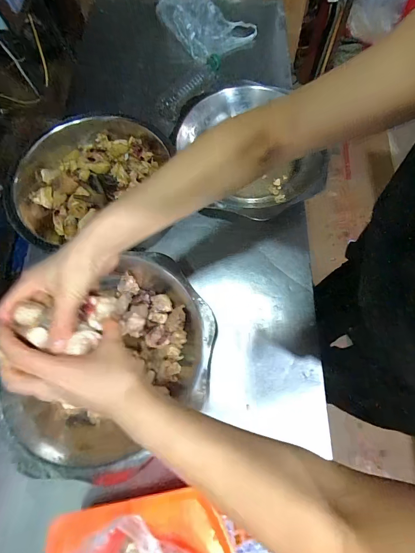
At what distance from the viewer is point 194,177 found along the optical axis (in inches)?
12.84

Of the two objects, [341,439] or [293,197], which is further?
[341,439]

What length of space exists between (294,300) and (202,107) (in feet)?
1.611

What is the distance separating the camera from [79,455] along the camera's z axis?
53.4 centimetres

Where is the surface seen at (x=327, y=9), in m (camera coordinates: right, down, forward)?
(0.704, -1.562, 1.499)

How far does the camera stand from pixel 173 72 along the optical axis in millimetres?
728

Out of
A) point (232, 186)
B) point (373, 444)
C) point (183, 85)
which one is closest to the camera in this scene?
point (232, 186)

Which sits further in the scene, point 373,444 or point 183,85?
point 373,444

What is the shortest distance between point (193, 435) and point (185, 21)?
96.4 cm

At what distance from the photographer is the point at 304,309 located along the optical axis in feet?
2.045

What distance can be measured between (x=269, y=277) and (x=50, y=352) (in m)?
0.414

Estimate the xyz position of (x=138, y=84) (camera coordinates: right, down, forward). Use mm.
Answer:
(-158, -465, 706)

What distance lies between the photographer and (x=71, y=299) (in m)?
0.359

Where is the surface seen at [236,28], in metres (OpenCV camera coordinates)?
(0.091, -0.753, 0.822)

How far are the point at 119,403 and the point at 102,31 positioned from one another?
970 mm

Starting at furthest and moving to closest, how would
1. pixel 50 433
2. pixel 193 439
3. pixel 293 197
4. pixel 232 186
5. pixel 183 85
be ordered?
pixel 183 85, pixel 293 197, pixel 50 433, pixel 232 186, pixel 193 439

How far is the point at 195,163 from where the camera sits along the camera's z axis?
321 millimetres

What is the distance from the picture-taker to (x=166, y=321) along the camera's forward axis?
607mm

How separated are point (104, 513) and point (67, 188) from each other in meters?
0.543

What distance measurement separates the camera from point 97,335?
0.373m

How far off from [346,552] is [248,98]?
0.794m

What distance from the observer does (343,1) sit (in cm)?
149.8

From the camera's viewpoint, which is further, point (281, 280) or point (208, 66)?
point (208, 66)
